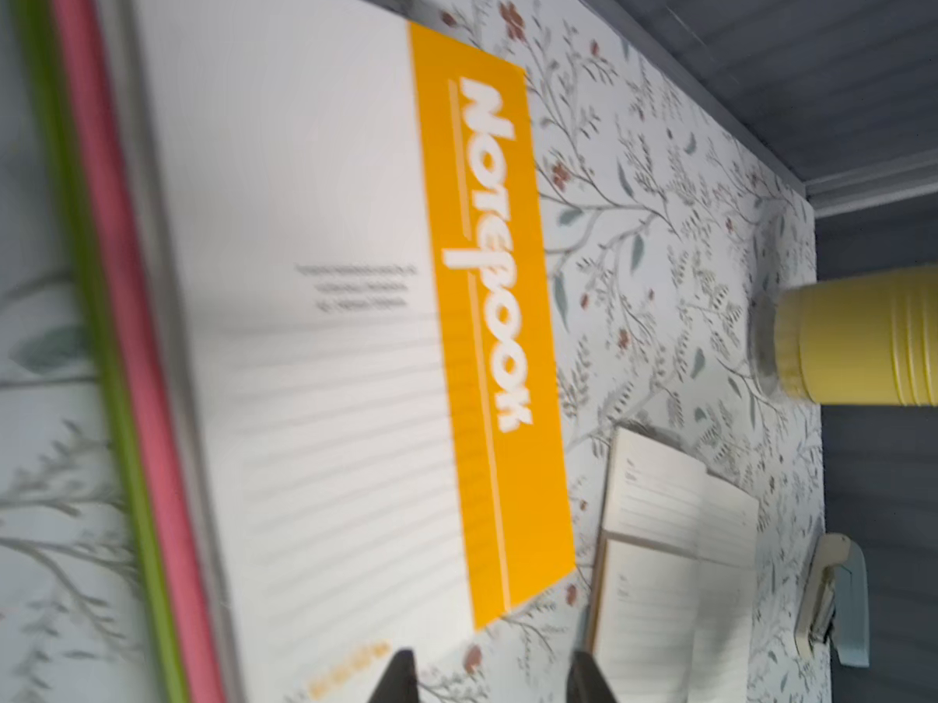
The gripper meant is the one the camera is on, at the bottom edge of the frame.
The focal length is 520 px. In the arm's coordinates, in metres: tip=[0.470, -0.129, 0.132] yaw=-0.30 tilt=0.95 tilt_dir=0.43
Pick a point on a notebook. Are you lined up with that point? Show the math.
Notebook: pixel (344, 148)
Spot straight below the gripper: (296, 596)
Offset right in the picture: about 0.005 m
Offset up in the picture: about 0.123 m
Picture right, in the arm's axes = (cos(yaw), sin(yaw)) = (cos(-0.30), sin(-0.30)) = (0.955, -0.296)
Picture up, in the arm's axes = (-sin(yaw), cos(yaw)) = (0.296, 0.955)
Move = offset right * picture right + offset up * picture up = 0.005 * (0.955, -0.296) + 0.123 * (0.296, 0.955) = (0.041, 0.116) m
New position = tip + move = (0.470, -0.129) + (0.041, 0.116) = (0.511, -0.013) m
Distance to move = sqrt(0.041^2 + 0.116^2) = 0.123 m
Lined up (within 0.02 m)? 0.123 >= 0.02, so no
